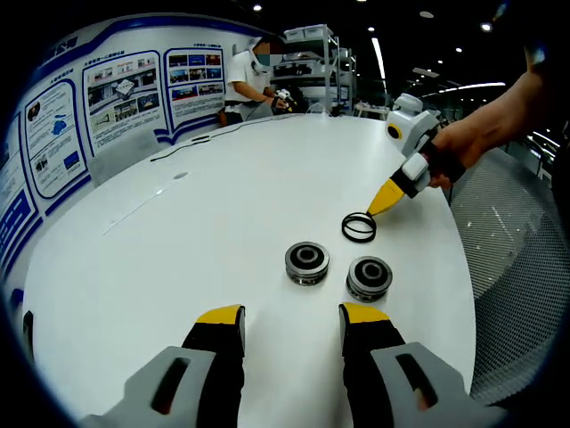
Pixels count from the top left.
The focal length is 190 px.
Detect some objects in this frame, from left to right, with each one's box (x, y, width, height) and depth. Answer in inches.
1. metal bearing wheel: [285, 242, 45, 44]; 6.5 in
2. white storage bin: [298, 61, 27, 13]; 72.2 in
3. black rubber ring: [341, 212, 36, 31]; 9.5 in
4. metal bearing wheel: [346, 256, 47, 46]; 5.7 in

